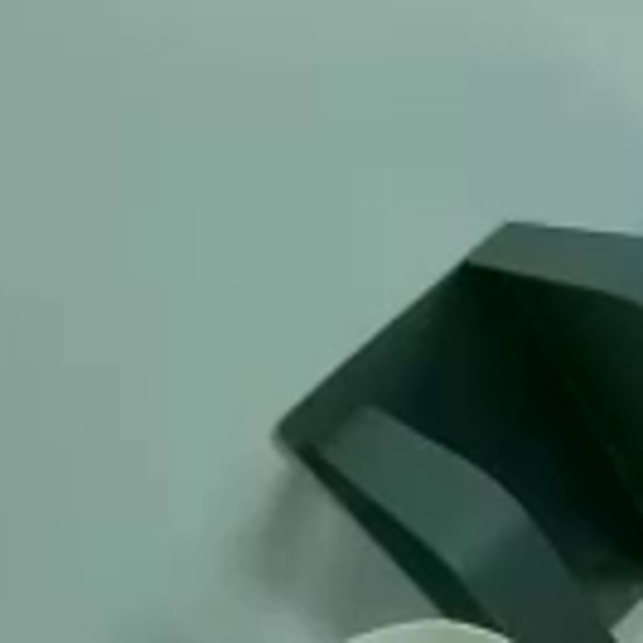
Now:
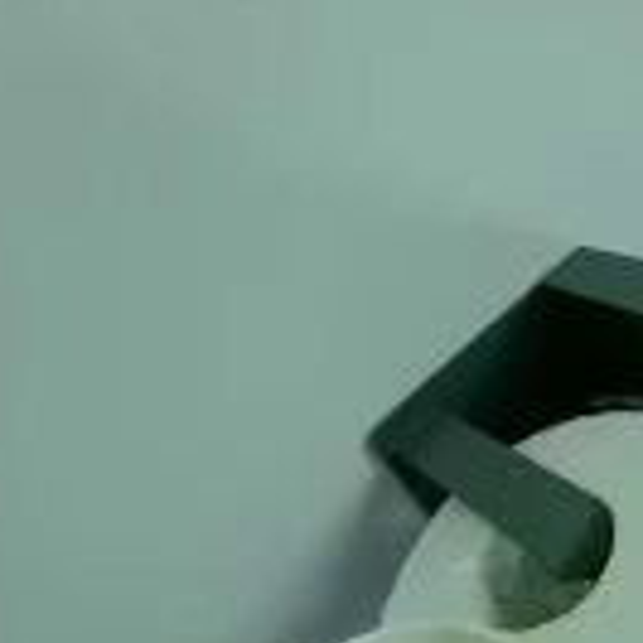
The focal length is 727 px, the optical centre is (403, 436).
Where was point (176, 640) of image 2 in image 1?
[92, 639]
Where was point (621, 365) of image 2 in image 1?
[547, 343]
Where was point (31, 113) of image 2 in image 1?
out of view
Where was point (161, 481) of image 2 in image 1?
[69, 470]
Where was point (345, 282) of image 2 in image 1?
[255, 263]
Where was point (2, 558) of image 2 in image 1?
out of view
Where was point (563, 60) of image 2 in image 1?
[485, 31]
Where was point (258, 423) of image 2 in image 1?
[168, 410]
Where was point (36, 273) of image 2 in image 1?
out of view
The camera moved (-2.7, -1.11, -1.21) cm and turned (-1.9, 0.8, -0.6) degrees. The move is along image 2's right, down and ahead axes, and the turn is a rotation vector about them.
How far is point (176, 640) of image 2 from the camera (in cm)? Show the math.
Same point in image 1: (92, 639)
Lens distortion: too large to triangulate
Depth by eye ~ 22.6 cm
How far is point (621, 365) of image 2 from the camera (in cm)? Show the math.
Same point in image 1: (547, 343)
Lens distortion: small
Corrected for the turn = (547, 343) rotated by (1.9, -0.8, 0.6) degrees = (538, 320)
Parallax in x = 538 - 621 = -83 px
Pixels from centre = 538 - 403 = 135 px
Depth = (focal length * move right - pixels from centre * move ahead) / parallax = (727 * (-2.7) - 135 * (-1.21)) / (-83) = (-1962.9 - (-163.35)) / (-83) = -1799.55 / (-83) = 21.7 cm
